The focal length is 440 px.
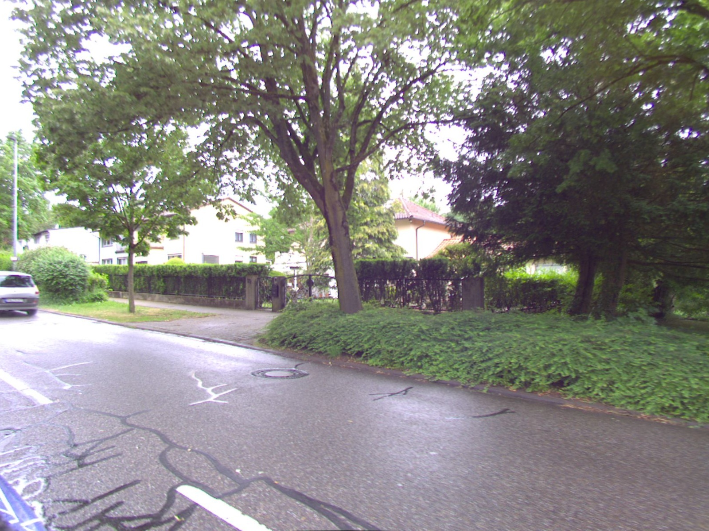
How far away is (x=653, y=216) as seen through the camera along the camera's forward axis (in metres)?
9.25

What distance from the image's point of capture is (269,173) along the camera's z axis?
1548cm

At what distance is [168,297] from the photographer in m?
22.0

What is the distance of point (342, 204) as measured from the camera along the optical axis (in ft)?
31.5

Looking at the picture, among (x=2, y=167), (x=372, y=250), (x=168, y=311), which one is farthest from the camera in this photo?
(x=2, y=167)

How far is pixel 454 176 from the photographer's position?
37.9 ft

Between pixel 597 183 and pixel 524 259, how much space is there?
409 centimetres

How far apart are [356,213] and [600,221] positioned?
5765 millimetres

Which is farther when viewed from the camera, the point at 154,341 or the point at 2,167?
the point at 2,167

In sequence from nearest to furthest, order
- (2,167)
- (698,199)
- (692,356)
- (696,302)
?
(692,356) → (698,199) → (2,167) → (696,302)

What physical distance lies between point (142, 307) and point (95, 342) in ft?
35.6

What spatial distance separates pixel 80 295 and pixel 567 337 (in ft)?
72.0

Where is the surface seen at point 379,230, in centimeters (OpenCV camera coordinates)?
(116, -162, 2085)

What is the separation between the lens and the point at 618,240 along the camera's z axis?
10.7 metres

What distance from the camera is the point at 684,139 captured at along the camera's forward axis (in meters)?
9.43

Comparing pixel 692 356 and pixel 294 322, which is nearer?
pixel 692 356

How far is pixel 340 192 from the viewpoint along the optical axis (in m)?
9.66

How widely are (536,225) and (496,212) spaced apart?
150cm

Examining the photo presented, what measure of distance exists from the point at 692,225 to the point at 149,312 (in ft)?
57.3

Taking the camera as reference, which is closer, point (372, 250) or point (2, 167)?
point (372, 250)

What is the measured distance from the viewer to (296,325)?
31.7 feet

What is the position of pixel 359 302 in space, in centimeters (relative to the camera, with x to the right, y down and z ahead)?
(11, 82, 994)

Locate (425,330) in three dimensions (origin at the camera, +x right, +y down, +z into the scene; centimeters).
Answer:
(125, 112, 787)
